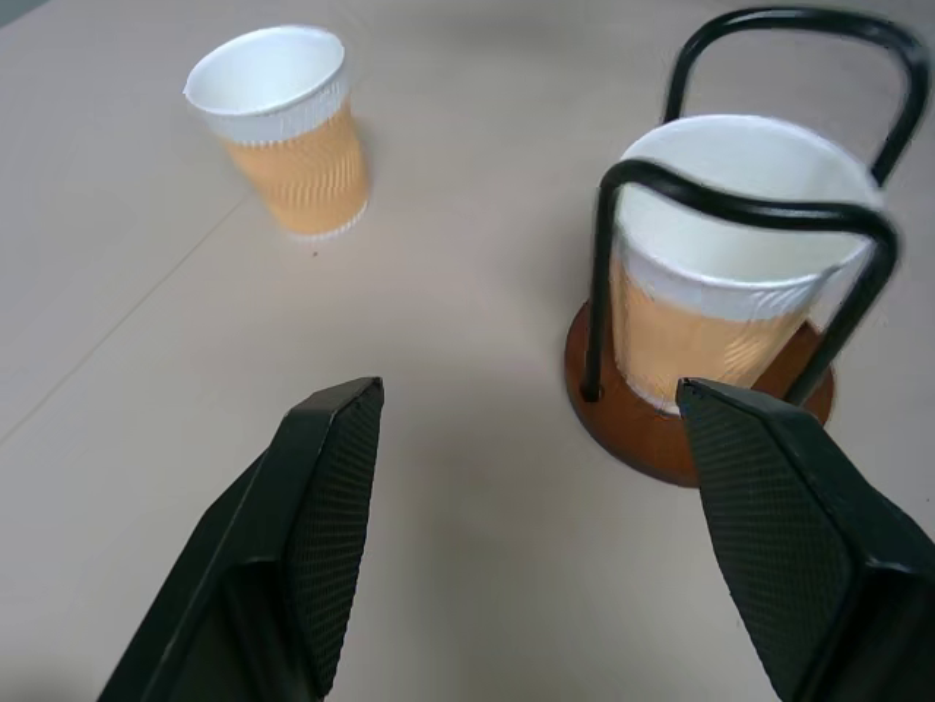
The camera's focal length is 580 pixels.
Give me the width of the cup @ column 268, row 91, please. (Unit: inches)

2.6 inches

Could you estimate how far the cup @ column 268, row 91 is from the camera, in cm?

30.5 centimeters

